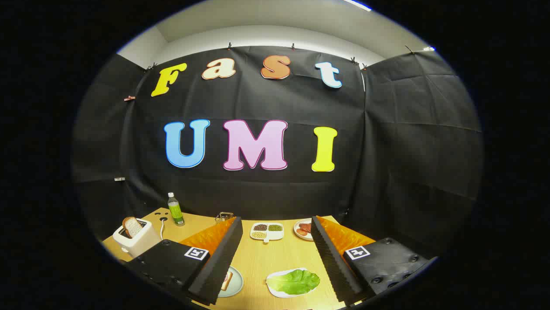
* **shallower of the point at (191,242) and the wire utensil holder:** Can't see any wire utensil holder.
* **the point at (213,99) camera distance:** 76.3 centimetres.
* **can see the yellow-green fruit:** No.
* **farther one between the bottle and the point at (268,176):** The point at (268,176).
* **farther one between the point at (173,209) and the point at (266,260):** The point at (173,209).
